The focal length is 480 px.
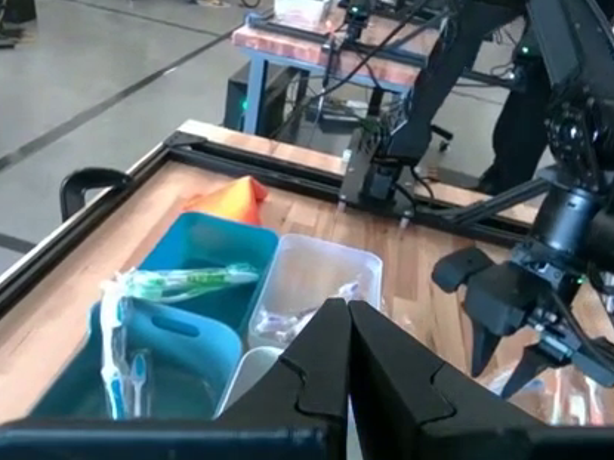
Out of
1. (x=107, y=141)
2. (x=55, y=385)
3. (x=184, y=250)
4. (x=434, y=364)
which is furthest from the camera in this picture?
(x=107, y=141)

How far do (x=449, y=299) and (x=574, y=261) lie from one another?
27.4 centimetres

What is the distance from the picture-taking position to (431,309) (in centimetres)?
63.2

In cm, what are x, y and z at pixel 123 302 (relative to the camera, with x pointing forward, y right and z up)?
(42.9, -16.6, -6.6)

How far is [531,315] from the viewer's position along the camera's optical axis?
1.271 feet

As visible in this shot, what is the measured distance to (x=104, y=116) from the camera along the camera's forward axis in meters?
2.915

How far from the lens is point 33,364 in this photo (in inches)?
17.78

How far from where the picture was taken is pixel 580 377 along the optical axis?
0.562 m

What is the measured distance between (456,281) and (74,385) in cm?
36.3

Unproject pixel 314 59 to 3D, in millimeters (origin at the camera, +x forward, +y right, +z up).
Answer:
(1735, 26, 608)

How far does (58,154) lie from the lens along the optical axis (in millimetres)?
2446

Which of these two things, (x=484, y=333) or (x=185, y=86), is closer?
(x=484, y=333)

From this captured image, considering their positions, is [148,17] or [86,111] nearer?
[86,111]

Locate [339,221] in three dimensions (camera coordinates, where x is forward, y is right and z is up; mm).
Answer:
(769, 52, 14)

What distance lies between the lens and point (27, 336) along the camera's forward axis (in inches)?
18.82

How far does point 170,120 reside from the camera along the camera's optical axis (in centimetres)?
301.8

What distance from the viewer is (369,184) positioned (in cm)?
79.3

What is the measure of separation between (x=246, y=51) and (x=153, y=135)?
4.089ft

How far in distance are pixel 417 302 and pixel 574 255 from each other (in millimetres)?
267

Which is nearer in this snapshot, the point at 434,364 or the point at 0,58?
the point at 434,364

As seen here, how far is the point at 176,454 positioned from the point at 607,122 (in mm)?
412

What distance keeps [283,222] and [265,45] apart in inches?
47.13

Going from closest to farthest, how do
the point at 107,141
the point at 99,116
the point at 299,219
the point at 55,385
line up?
the point at 55,385 < the point at 299,219 < the point at 107,141 < the point at 99,116
